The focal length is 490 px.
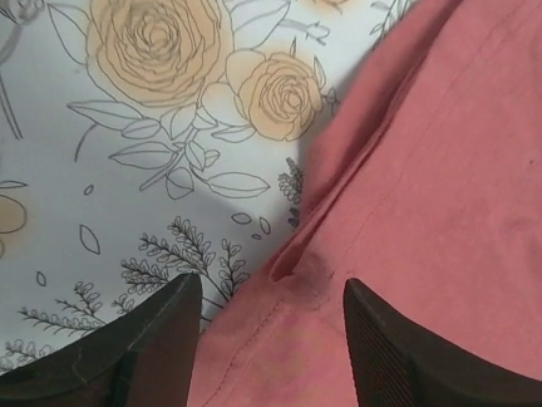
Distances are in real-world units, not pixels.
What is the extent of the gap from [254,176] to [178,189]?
0.080 feet

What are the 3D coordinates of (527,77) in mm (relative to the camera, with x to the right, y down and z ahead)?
(94, -46, 181)

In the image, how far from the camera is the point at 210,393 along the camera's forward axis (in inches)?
6.45

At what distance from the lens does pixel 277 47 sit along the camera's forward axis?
15.1 centimetres

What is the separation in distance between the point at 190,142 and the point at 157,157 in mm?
11

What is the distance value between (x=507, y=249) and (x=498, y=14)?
93mm

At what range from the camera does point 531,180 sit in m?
0.196

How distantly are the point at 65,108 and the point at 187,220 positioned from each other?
0.047m

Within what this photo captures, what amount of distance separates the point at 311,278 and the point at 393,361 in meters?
0.079

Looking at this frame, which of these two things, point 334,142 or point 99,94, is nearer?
point 99,94

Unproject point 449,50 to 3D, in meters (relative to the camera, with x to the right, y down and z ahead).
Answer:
(0.059, -0.050, 0.165)

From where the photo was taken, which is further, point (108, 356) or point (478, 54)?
point (478, 54)

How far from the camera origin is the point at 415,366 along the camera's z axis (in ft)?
0.259

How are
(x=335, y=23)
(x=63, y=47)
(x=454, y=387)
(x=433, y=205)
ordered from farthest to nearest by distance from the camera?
(x=433, y=205)
(x=335, y=23)
(x=63, y=47)
(x=454, y=387)

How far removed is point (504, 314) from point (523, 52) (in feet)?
0.370

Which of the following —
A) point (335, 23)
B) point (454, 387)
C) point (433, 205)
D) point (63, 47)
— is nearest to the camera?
point (454, 387)

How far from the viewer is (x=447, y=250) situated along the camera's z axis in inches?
7.59

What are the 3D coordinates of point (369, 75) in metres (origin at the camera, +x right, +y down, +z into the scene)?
(0.032, -0.041, 0.162)

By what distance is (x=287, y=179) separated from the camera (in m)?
0.163

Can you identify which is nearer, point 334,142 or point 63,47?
point 63,47

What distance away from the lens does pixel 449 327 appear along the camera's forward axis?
0.205m

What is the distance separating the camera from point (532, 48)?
0.580ft

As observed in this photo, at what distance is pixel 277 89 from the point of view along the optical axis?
0.154m
